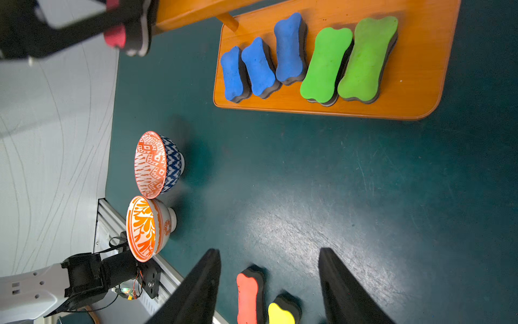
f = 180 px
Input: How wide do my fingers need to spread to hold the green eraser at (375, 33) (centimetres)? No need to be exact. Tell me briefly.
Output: Roughly 3 cm.
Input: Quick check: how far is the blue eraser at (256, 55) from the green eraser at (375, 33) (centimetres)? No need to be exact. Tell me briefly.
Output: Estimated: 14 cm.
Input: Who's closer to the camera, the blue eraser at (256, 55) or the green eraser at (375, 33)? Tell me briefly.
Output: Closer: the green eraser
